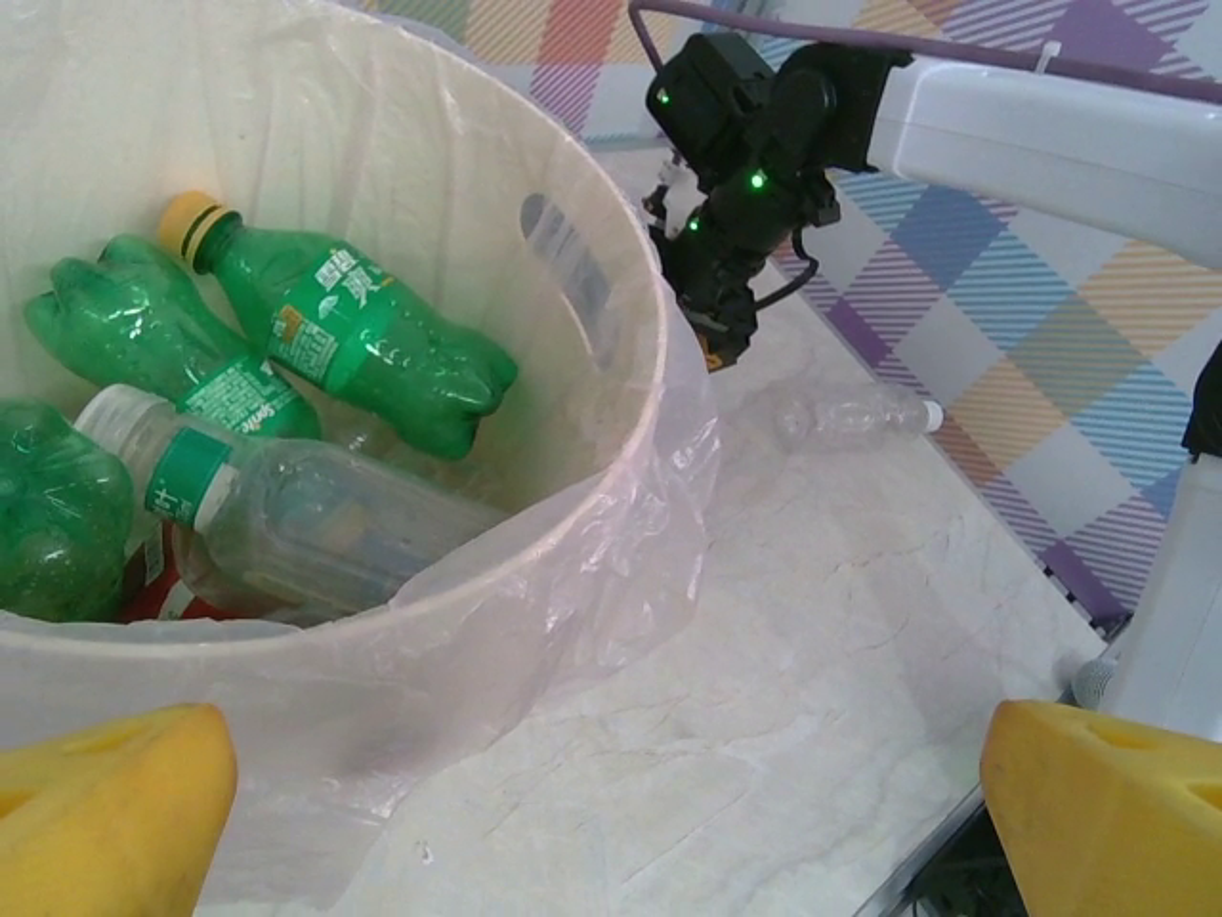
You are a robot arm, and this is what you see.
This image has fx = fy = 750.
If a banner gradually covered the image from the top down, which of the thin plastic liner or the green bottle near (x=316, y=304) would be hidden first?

The thin plastic liner

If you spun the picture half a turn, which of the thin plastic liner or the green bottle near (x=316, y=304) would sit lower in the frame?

The thin plastic liner

